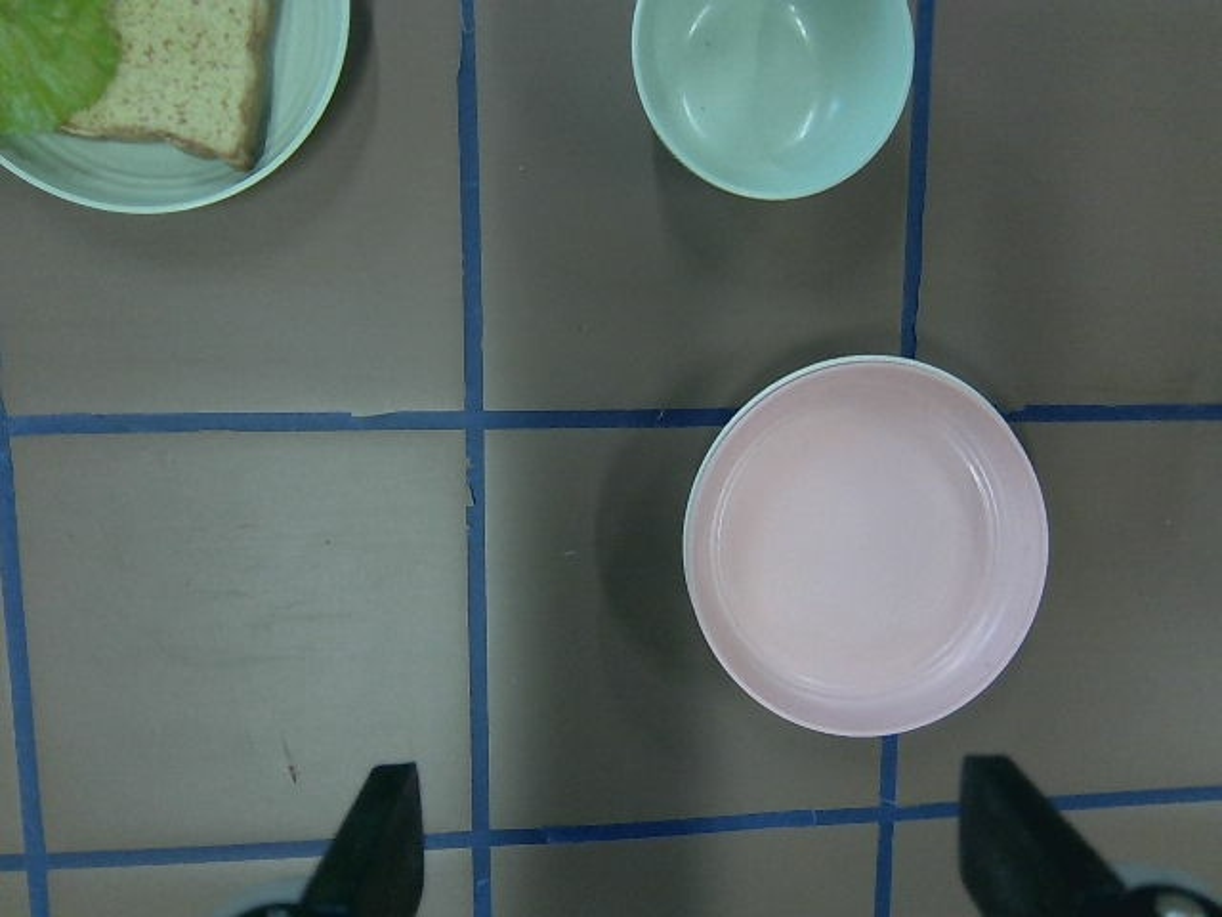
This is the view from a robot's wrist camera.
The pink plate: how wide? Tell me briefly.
It's about 8.0 in across.
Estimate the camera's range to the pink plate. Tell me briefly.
The depth is 19.8 in.
